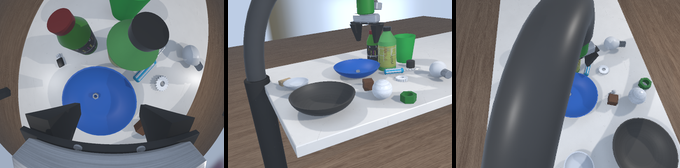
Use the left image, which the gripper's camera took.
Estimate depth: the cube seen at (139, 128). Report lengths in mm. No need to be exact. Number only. 217
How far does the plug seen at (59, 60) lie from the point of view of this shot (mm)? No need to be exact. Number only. 198
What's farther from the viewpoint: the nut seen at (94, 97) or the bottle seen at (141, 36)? nut
